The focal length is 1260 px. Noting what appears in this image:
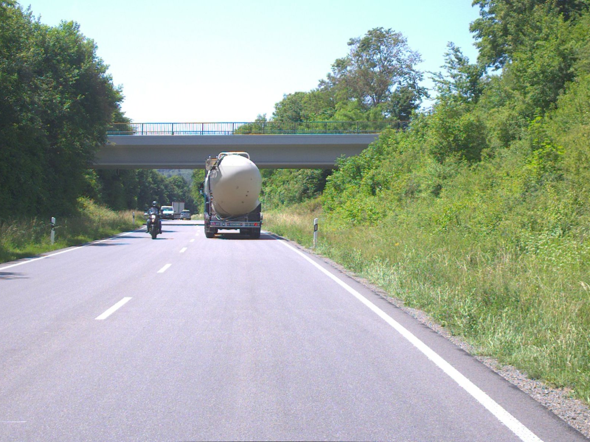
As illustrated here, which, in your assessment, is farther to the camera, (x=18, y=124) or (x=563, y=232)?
(x=18, y=124)

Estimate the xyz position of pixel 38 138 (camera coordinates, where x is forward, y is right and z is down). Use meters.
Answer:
(62.62, -12.78, -4.10)

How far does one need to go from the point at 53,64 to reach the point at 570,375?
168ft

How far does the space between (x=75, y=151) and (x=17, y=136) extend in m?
23.8

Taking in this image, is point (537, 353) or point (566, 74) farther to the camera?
point (566, 74)

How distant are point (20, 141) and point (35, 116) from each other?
4883 millimetres

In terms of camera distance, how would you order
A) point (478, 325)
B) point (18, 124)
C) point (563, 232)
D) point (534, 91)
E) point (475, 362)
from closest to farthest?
point (475, 362) → point (478, 325) → point (563, 232) → point (18, 124) → point (534, 91)

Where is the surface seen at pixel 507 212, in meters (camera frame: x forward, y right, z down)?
(35.39, 5.94, -0.23)

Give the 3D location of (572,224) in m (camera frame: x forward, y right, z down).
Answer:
(29.76, 6.51, 0.08)

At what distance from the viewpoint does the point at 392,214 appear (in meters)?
62.3

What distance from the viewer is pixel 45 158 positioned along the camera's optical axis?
64237 mm

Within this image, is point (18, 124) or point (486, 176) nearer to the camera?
point (486, 176)

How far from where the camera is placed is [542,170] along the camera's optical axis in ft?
115

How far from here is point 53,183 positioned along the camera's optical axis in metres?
65.7

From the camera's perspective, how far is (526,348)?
1308 cm

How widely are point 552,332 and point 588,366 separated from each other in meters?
3.66

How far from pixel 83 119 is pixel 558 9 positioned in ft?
96.4

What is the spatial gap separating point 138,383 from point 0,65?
38257 mm

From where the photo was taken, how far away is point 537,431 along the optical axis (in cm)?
851

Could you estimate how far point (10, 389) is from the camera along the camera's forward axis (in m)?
10.2

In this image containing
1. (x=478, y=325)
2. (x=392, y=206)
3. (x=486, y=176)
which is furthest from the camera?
(x=392, y=206)

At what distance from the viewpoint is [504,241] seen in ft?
100

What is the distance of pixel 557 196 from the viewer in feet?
110
